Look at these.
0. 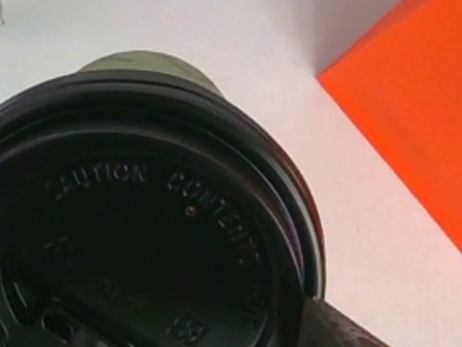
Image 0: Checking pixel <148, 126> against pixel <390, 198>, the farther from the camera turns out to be pixel <390, 198>.
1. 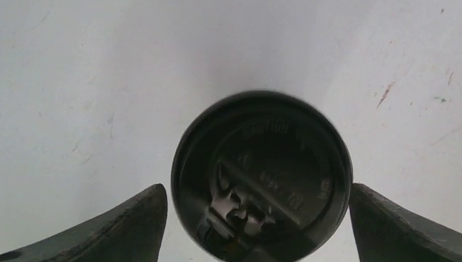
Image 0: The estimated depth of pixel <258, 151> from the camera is 13.5cm.
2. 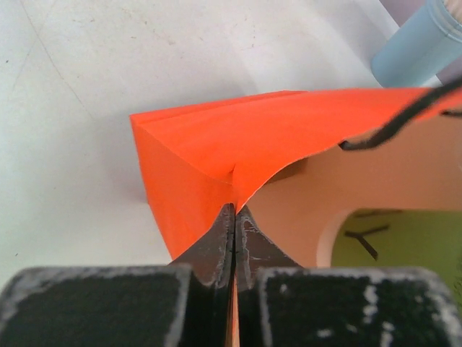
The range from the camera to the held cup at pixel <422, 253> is 15.1cm.
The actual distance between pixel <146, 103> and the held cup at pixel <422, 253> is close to 38.2cm.
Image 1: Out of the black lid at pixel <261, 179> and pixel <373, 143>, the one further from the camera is pixel <373, 143>.
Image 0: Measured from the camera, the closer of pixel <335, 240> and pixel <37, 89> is pixel <37, 89>.
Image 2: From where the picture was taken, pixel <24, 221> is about 34.4cm away.
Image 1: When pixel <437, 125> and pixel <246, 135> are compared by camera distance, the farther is pixel <437, 125>.
